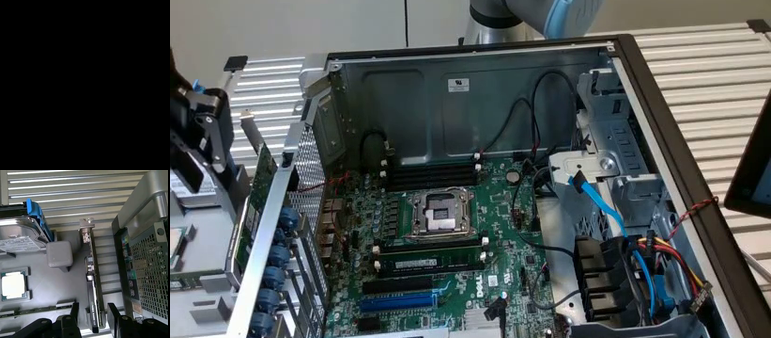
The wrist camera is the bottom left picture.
[request] Would the plain grey block at [59, 254] make it through a 0.043 metres-wide passage?
[reply] Yes.
[request] Need to know the nearer one: the memory stick at [31, 310] or the open computer case at [151, 275].
[reply] The open computer case.
[request] Quick one: depth of the gpu at [92, 275], in m?
[reply] 0.214 metres.
